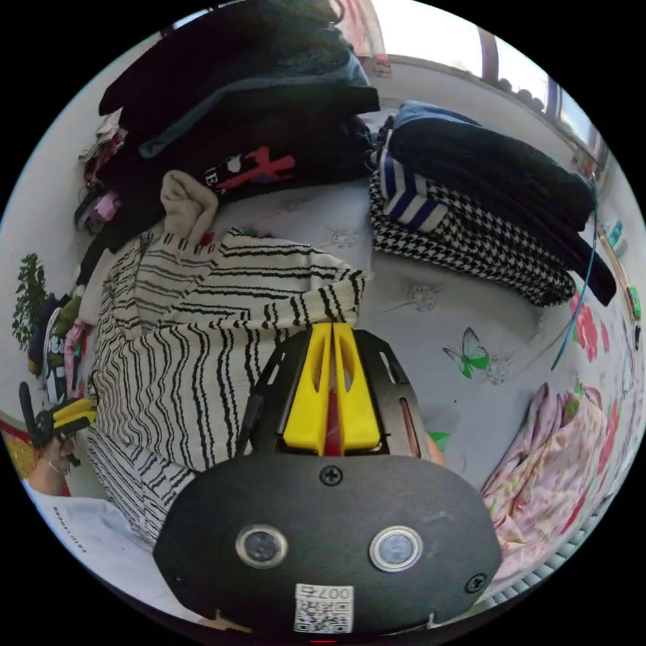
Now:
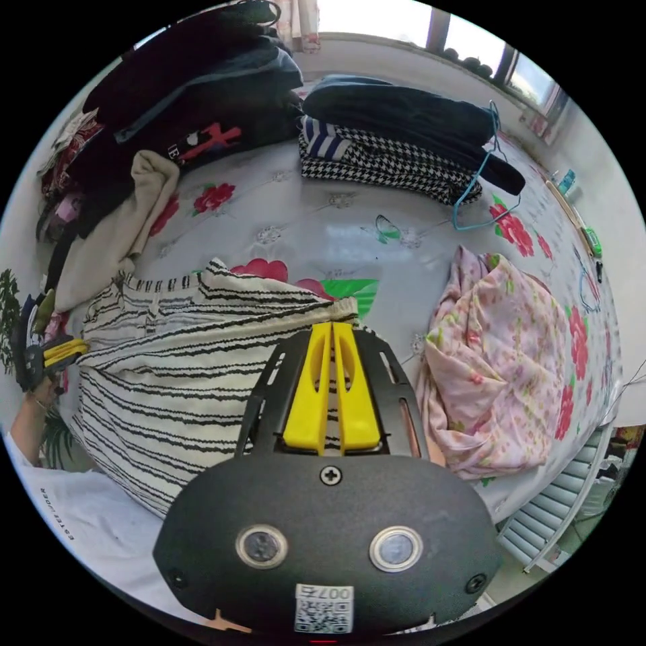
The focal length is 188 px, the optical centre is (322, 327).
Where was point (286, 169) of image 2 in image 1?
[350, 228]
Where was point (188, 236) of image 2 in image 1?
[218, 304]
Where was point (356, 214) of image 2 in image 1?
[441, 324]
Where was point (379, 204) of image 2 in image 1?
[469, 308]
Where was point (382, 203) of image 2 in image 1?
[473, 307]
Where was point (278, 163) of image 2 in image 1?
[339, 217]
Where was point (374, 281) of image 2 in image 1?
[448, 435]
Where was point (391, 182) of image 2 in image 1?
[487, 276]
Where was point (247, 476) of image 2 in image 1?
on the gripper
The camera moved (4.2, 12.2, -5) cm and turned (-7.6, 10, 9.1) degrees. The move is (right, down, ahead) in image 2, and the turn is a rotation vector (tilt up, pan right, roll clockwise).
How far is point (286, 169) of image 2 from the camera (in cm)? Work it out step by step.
Match in image 1: (350, 228)
Lens distortion: too large to triangulate
Depth ≈ 27.8 cm
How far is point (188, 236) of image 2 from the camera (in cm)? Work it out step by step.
Match in image 1: (218, 304)
Lens distortion: too large to triangulate
Depth ≈ 25.5 cm
